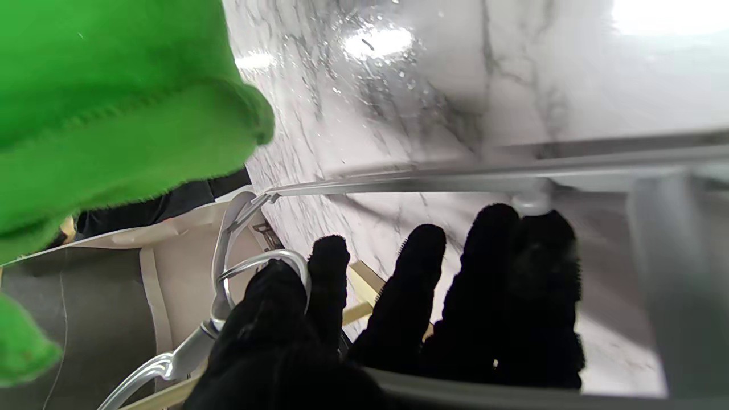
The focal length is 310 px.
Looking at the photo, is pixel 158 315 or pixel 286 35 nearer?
pixel 286 35

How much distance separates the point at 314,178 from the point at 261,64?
165 millimetres

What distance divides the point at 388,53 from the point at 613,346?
17.8 centimetres

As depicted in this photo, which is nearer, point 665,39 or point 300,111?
point 665,39

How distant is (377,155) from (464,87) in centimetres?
9.7

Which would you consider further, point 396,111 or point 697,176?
point 396,111

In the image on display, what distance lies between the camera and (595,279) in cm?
12.2

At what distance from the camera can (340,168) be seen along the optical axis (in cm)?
30.0

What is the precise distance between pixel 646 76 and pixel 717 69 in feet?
0.05

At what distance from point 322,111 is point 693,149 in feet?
0.83

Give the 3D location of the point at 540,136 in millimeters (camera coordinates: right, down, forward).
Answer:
(70, -31, 119)

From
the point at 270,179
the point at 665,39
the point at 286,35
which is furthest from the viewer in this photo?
the point at 270,179

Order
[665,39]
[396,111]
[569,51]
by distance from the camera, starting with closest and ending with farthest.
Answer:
1. [665,39]
2. [569,51]
3. [396,111]

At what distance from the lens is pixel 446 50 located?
0.14 metres

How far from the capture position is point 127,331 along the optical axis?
65.1 centimetres

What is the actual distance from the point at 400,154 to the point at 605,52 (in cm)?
12.3

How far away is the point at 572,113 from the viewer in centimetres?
10.7

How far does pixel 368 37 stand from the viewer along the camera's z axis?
188 mm

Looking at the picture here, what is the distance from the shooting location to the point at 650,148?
0.300 feet

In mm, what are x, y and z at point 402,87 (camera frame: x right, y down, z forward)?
(26, -74, 177)

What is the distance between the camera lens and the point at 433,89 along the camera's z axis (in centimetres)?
15.8

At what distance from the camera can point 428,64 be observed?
15.5 cm

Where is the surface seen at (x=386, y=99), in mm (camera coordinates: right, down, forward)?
(18, -74, 195)
